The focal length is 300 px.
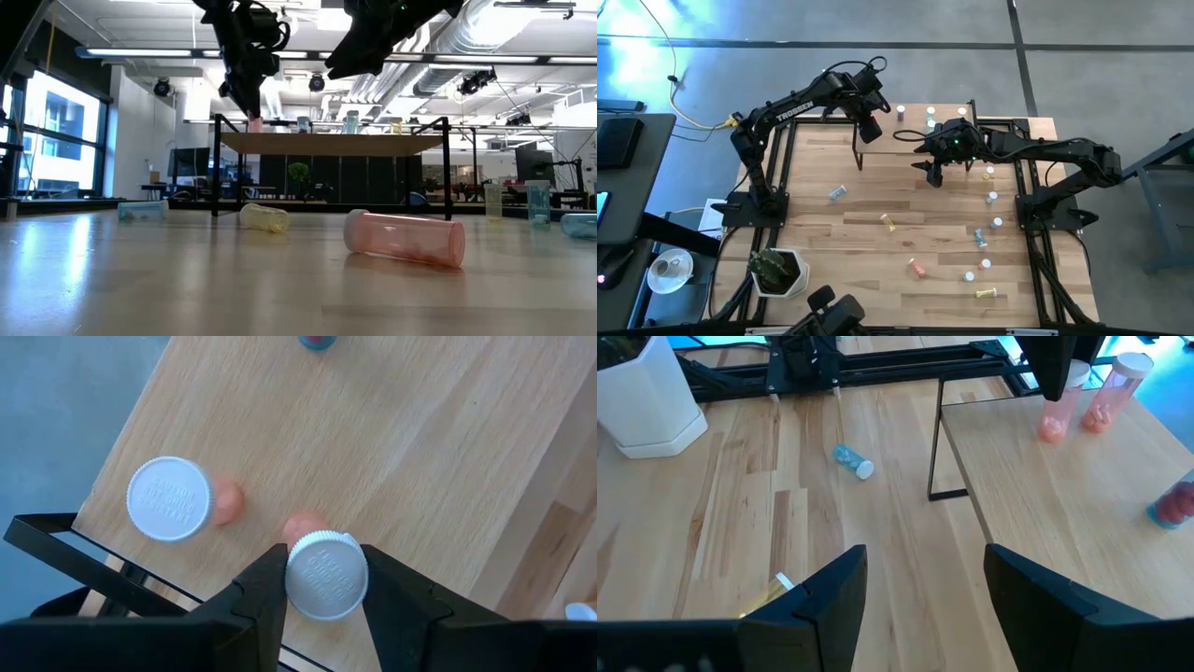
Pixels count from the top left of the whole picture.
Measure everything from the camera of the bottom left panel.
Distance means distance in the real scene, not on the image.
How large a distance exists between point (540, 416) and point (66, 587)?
1.448 metres

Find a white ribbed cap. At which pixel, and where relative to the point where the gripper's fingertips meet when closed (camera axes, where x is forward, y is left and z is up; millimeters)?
[325,574], offset (-22, 3, -1)

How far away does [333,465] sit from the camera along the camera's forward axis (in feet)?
0.494

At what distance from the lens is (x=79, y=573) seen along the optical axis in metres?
0.123

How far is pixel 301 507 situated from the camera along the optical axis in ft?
0.497

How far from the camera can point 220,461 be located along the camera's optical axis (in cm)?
15.2

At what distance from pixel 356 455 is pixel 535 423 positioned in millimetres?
89

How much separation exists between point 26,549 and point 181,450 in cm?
7.6

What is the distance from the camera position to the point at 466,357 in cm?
14.8

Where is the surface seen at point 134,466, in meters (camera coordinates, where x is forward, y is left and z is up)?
(0.153, 0.084, 0.021)

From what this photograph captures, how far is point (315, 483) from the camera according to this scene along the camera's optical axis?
0.495ft

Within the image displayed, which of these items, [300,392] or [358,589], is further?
[300,392]

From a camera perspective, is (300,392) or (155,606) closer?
(155,606)

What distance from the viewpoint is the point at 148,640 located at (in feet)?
0.112

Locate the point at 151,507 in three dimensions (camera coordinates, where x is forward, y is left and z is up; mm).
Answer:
(92, 46, 0)

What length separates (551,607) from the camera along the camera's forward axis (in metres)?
0.291

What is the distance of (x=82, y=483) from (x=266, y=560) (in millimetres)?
1315
